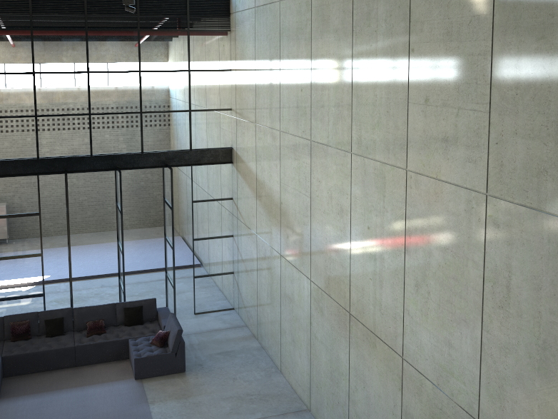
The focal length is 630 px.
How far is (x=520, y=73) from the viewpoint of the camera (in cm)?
539

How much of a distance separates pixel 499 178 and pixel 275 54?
6.14 meters

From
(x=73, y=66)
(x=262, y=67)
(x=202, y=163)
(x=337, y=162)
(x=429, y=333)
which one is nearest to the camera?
(x=429, y=333)

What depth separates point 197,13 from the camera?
13.2 meters

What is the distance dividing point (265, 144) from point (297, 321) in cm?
330

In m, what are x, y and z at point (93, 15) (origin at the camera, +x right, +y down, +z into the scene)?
(-3.85, -4.02, 12.51)

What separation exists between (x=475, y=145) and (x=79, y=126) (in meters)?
9.24

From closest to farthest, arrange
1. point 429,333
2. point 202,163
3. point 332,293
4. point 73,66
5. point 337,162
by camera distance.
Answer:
1. point 429,333
2. point 337,162
3. point 332,293
4. point 73,66
5. point 202,163

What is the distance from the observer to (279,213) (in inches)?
454

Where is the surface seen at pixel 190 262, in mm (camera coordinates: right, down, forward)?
(-2526, 1494, 18123)

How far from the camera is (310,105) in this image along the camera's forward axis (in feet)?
31.9

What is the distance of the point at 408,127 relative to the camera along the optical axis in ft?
23.5

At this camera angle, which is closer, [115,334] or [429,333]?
[429,333]

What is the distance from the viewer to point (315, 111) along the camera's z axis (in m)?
9.59

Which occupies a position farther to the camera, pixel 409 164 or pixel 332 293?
pixel 332 293

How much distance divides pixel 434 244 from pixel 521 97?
2058mm

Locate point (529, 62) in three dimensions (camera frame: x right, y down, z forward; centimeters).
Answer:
(212, -124, 527)

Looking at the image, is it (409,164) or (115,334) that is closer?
(409,164)

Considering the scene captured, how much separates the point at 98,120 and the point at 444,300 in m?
8.79

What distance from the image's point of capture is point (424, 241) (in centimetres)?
711

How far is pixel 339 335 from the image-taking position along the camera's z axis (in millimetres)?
9520

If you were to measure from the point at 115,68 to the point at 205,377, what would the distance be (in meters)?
6.47

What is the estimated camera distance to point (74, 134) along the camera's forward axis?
12939mm
